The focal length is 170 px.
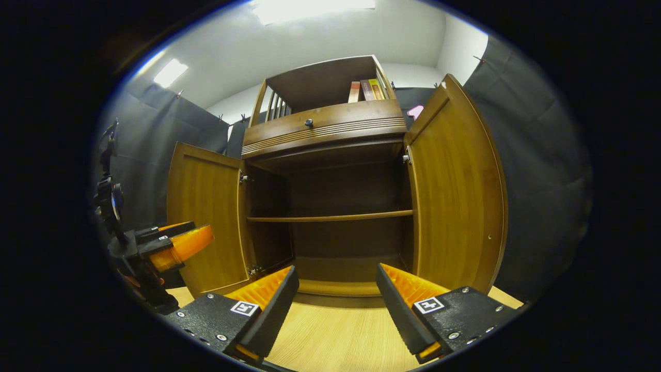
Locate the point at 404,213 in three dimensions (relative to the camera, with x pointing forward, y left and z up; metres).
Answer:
(0.396, -0.190, -0.068)

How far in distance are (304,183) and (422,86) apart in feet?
4.11

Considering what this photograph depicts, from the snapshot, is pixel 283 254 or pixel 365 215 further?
pixel 283 254

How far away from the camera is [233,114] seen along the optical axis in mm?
1764

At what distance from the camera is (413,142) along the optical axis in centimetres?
35.2

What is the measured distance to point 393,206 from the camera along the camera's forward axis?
0.75 metres

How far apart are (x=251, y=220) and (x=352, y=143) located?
0.45 metres

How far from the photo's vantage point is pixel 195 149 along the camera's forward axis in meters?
0.34

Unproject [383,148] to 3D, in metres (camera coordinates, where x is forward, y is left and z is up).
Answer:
(0.502, -0.170, 0.153)

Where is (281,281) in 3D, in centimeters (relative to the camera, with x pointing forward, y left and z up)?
(11.5, 4.3, -8.8)

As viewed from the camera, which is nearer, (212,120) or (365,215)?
(365,215)

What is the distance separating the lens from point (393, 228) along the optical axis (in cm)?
75.3

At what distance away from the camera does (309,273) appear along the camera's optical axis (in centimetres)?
64.8

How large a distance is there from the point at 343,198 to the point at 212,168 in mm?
596

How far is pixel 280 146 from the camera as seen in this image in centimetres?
51.0

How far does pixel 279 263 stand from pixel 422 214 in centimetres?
65.7

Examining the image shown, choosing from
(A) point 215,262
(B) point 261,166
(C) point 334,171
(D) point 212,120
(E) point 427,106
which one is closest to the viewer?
(E) point 427,106

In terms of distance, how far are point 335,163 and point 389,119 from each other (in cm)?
35.1

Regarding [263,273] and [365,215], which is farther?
[263,273]

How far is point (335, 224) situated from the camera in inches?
32.35

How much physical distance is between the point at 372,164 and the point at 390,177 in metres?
0.12

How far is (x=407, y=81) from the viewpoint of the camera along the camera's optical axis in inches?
37.58

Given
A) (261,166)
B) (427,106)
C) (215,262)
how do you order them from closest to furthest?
(427,106) → (215,262) → (261,166)
